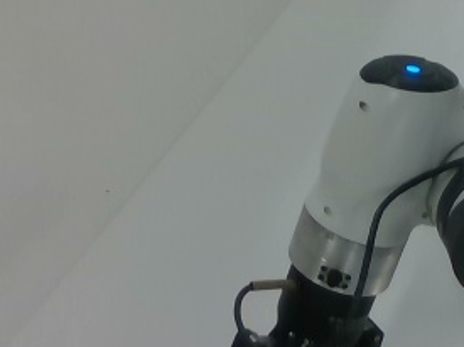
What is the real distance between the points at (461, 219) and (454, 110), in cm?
8.2
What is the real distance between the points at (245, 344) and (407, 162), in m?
0.20
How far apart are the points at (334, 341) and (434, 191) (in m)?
0.15
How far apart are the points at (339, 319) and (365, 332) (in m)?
0.09
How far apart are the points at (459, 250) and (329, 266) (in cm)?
11.3
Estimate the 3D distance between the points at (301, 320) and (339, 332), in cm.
3.2
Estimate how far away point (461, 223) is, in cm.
72.4
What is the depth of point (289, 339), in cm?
83.7
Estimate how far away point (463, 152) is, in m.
0.77
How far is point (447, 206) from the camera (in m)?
0.75
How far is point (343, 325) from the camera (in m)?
0.82
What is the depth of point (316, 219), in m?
0.79
